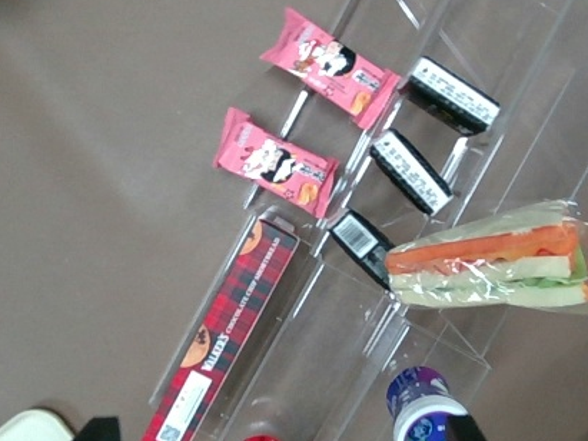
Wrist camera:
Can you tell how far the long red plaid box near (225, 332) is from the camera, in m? Looks like 0.484 m.
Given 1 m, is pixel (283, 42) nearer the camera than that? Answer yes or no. yes
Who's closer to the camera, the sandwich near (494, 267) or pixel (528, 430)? The sandwich near (494, 267) is closer.
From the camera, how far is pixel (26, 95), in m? Estimated at 0.593 m.
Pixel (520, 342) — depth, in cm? Roughly 57.7 cm.
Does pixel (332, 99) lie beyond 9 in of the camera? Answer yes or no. yes
